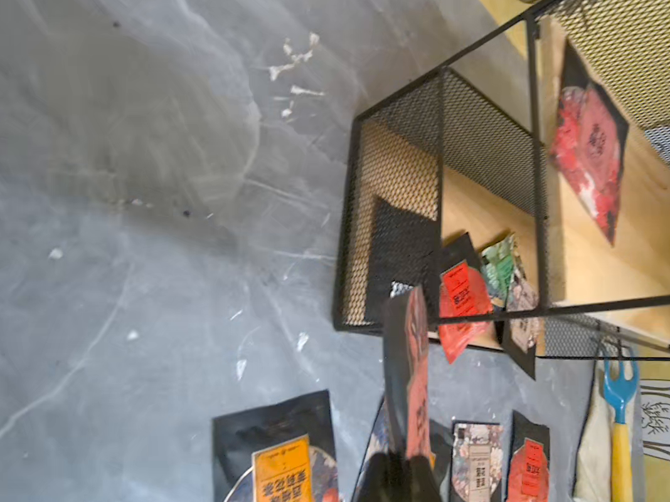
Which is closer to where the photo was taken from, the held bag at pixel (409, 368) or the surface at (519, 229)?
the held bag at pixel (409, 368)
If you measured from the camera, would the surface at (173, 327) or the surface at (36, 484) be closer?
the surface at (36, 484)
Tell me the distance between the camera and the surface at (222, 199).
0.269 m
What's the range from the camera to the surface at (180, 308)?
0.246 m
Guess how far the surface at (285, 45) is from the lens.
0.311 m
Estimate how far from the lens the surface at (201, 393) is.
0.248 m
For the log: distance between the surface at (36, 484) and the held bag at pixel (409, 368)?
0.189 m
